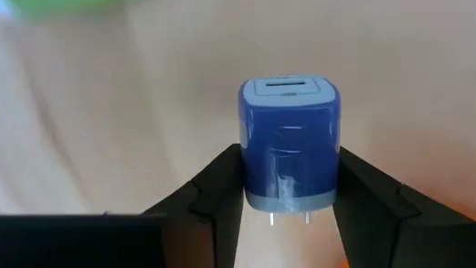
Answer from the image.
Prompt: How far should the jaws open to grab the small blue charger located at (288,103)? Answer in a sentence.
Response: The span of the small blue charger located at (288,103) from edge to edge is 2.7 centimetres.

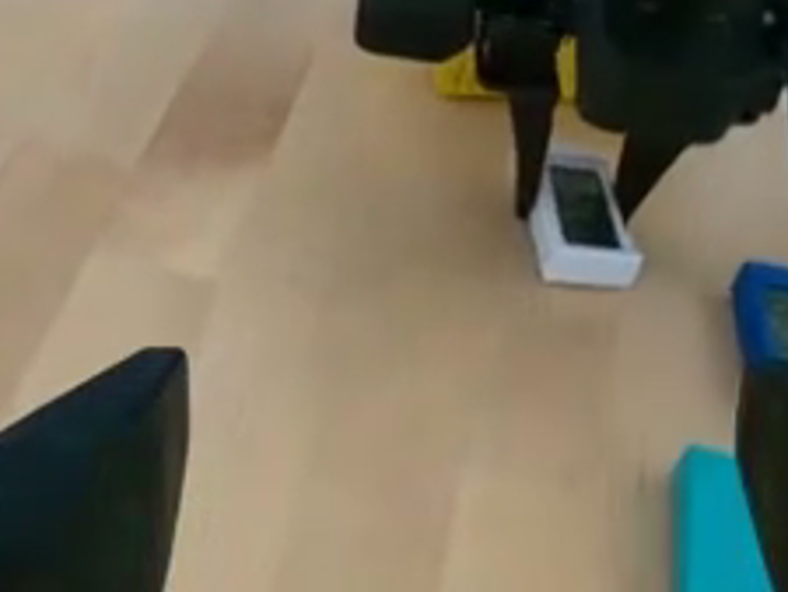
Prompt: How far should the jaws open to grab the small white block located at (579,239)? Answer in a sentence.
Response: The span of the small white block located at (579,239) from edge to edge is 3.5 centimetres.

